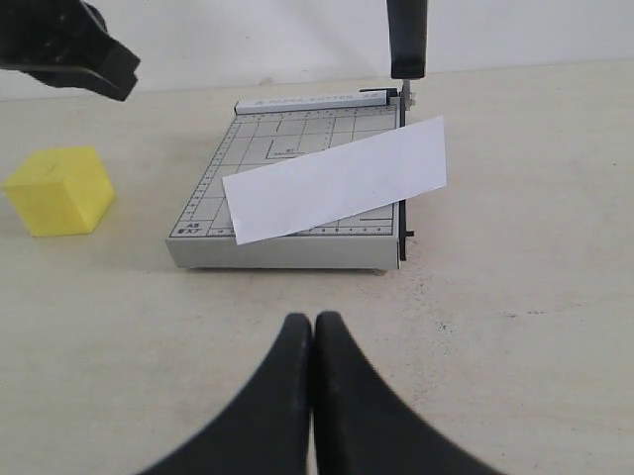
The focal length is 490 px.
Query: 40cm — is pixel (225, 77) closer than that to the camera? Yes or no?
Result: No
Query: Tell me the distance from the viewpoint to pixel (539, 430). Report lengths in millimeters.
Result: 261mm
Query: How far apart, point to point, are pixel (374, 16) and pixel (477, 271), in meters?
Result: 0.378m
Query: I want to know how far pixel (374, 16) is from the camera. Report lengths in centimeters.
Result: 59.9cm
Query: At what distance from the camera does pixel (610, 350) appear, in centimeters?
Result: 29.1cm
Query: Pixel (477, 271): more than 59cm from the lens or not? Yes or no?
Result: No
